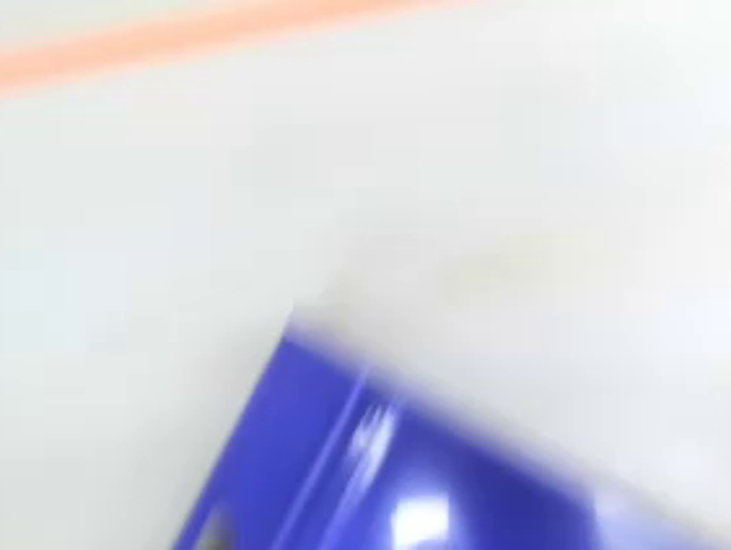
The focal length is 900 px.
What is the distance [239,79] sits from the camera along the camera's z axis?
0.871 ft

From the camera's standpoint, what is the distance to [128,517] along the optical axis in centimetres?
24.1

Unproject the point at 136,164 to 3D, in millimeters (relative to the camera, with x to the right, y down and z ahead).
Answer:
(-63, -30, 262)

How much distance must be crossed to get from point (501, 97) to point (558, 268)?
0.05 meters

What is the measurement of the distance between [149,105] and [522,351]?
4.90 inches

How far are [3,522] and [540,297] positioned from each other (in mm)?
159

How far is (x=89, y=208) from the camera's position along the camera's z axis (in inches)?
10.27

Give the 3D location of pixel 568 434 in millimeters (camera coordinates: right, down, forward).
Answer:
(56, 43, 240)

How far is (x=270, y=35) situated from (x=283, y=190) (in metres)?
0.04

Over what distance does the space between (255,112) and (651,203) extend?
0.11 m

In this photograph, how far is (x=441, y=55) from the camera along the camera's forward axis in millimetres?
263

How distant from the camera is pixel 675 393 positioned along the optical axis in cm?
24.1

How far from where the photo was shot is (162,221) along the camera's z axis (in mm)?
259

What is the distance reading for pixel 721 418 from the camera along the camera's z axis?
0.782 ft

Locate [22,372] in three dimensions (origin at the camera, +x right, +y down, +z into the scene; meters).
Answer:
(-0.094, 0.027, 0.252)

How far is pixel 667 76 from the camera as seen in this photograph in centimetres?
25.9

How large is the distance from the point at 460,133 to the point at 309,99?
0.141 ft

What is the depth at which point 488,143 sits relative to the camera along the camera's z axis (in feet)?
0.85
